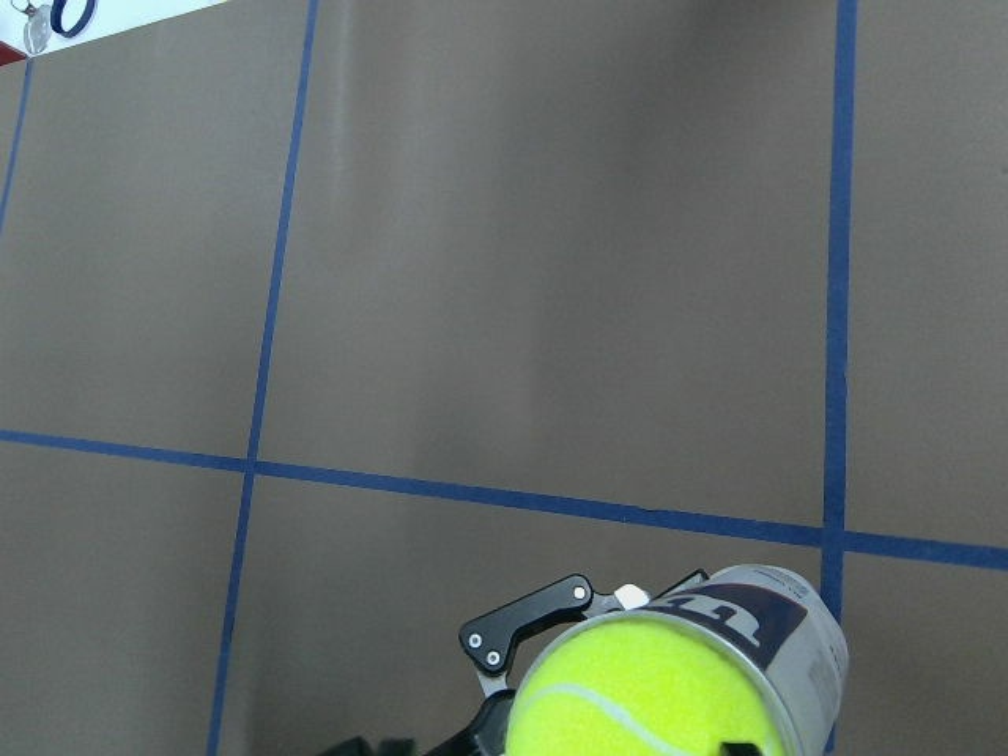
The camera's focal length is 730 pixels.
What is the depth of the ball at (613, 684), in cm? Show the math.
True size ≈ 6.2 cm
Edge pixels: (522, 684), (753, 684)
Size in pixels = 753 - 522 = 231 px
Distance from the camera = focal length · true size / size in pixels = 730 · 6.2 / 231 = 19.6 cm
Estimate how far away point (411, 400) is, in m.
0.493
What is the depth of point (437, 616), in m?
0.459
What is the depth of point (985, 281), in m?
0.352
